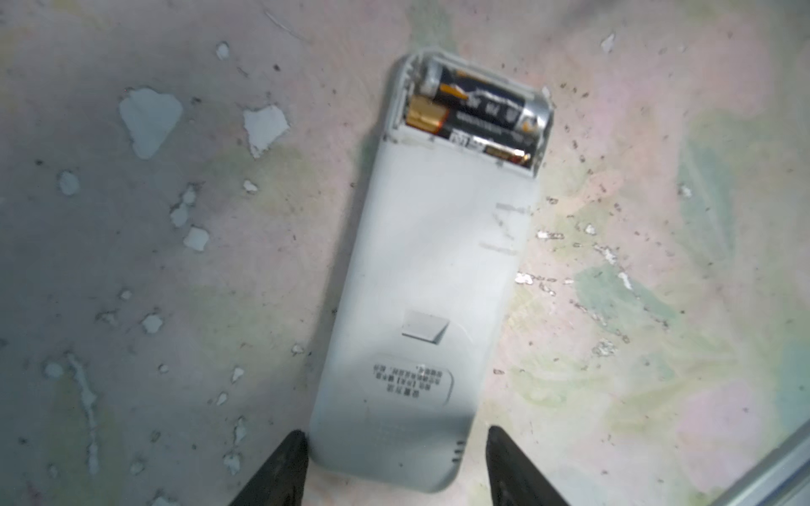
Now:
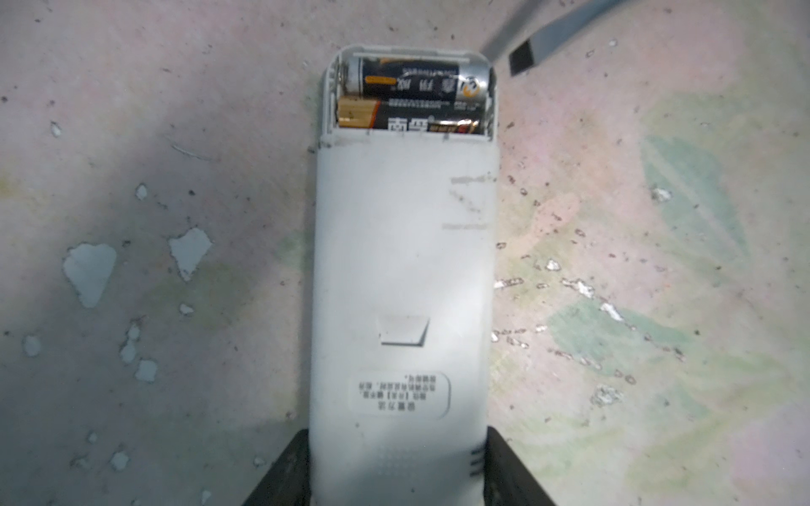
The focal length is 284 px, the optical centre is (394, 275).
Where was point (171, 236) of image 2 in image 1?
[246, 107]
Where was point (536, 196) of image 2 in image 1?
[591, 165]
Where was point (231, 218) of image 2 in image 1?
[313, 107]
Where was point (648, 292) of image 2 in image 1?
[656, 271]
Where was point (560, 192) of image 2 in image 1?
[611, 168]
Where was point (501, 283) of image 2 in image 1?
[546, 236]
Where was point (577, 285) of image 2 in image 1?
[605, 251]
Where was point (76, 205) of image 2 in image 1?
[144, 43]
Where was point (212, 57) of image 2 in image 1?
out of view
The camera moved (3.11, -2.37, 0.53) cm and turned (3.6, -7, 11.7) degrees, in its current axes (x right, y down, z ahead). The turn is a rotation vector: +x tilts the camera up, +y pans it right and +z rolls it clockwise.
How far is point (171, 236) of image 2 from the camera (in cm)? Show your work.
Same point in image 1: (246, 107)
Lens distortion: small, but non-square pixels can throw off triangulation
Depth by eye ≈ 9.8 cm
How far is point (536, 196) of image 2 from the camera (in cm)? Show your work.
Same point in image 1: (591, 165)
Lens distortion: small
With the camera's turn undone = (591, 165) rotated by (-3.6, 7, -11.7) degrees = (613, 133)
Parallax in x = 613 - 536 = 77 px
Pixels from centre = 613 - 394 = 219 px
Depth = (focal length × move right - pixels from centre × move ahead) / parallax = (284 × 3.11 - 219 × 0.53) / 77 = (883.24 - 116.07) / 77 = 767.17 / 77 = 10.0 cm
